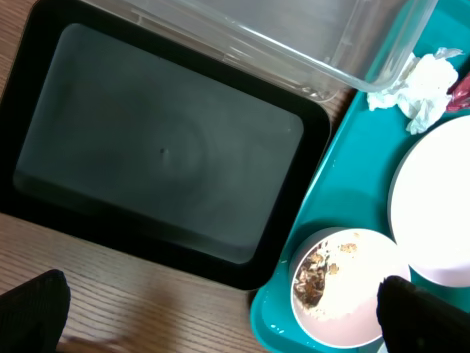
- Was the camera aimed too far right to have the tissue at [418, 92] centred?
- no
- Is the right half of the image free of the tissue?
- no
